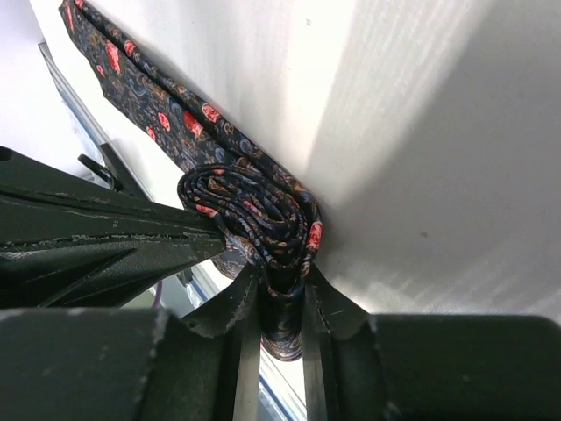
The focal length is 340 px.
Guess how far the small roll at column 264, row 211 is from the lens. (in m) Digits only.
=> 0.140
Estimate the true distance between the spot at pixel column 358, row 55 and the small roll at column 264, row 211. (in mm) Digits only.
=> 71
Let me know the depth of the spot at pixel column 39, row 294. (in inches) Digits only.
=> 4.5
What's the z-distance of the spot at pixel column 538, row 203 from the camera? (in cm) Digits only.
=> 7.3
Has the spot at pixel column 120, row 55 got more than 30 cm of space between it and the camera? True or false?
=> false
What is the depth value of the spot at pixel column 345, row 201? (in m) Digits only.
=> 0.123
